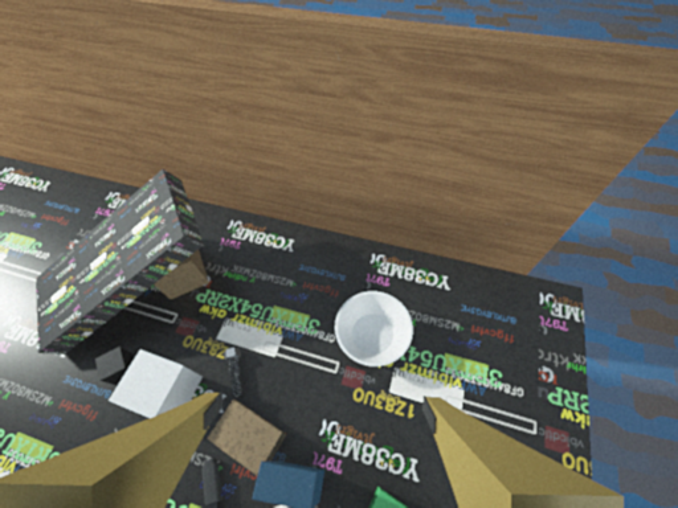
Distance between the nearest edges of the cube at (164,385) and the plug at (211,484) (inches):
2.0
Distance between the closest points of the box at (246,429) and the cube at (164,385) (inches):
1.8
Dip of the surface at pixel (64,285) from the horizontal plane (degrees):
24
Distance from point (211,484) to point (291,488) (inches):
4.2
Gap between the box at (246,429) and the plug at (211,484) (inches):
0.5
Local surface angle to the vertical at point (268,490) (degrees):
90
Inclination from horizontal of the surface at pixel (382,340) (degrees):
1
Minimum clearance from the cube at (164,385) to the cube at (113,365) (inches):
0.9
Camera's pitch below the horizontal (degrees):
59
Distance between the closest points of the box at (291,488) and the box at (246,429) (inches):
0.3
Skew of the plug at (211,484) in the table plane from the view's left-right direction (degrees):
73
